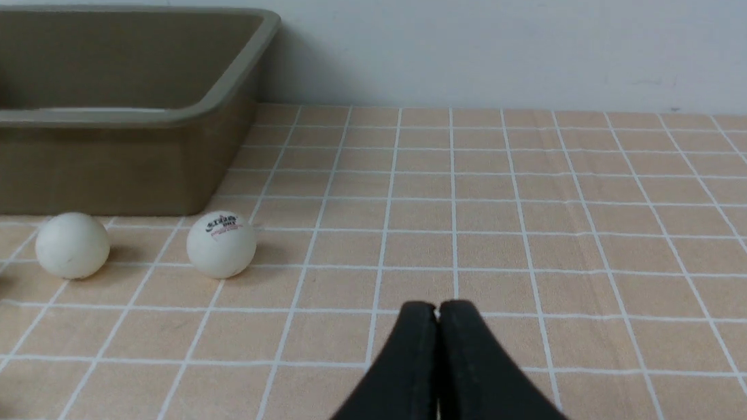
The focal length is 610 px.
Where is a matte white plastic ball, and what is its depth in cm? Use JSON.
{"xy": [73, 244], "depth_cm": 36.2}
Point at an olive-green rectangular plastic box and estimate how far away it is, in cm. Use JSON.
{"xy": [112, 88], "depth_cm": 57.2}
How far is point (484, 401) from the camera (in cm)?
8.0
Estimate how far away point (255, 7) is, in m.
0.558
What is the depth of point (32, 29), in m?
0.551
